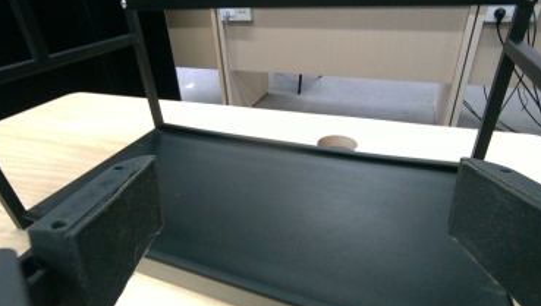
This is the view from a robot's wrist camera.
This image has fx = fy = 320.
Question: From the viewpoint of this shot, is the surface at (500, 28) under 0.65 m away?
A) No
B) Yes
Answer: A

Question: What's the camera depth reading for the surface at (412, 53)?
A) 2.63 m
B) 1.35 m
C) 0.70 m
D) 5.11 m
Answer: B

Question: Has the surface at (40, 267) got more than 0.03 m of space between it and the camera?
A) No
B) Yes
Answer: B

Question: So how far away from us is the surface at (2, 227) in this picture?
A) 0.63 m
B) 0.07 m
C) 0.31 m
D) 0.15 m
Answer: C

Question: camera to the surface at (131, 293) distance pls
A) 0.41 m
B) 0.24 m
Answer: B

